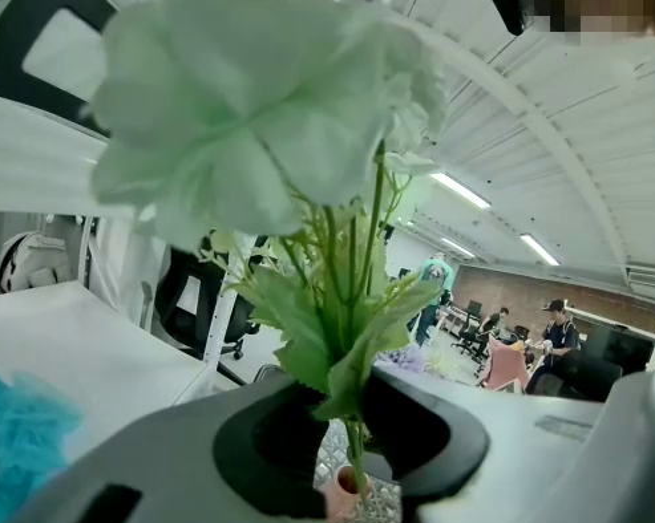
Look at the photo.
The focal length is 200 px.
### Looking at this photo, what's the depth of the spot at x=455, y=258? No need to be exact.
~4.2 m

### What's the z-distance of the spot at x=488, y=185 from the camera? No need to be exact.
~2.4 m

### Does the spot at x=496, y=142 fall at a range of less than 0.72 m from the camera? (Y/N)
N

### Work out how far the spot at x=488, y=185 is from the spot at x=168, y=321. No need to be exact.
~3.8 m

### How far is the spot at x=168, y=321 from where the picture was taken? No need to be exact.
~0.8 m

### What's the distance from my viewpoint to the spot at x=215, y=344? No need to be exact.
~0.5 m

### Between the spot at x=496, y=142 and the spot at x=488, y=179, what's the distance? No need to be exact.
~0.8 m

